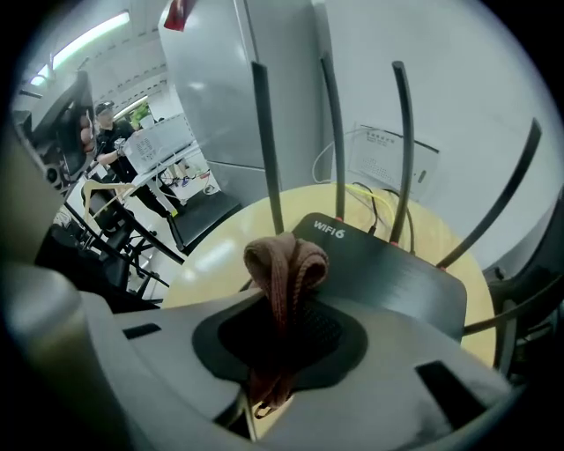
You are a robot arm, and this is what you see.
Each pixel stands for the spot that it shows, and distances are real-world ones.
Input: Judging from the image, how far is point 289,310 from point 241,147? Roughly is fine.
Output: A straight line from point 289,310 to point 241,147 would be 52 cm long.
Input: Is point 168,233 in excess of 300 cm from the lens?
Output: No.
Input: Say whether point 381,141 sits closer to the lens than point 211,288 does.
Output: No.
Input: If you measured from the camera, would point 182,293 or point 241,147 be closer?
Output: Between point 182,293 and point 241,147, the one closer to the camera is point 182,293.
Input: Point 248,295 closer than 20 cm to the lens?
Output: Yes.
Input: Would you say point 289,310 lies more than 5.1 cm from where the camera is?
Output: Yes.
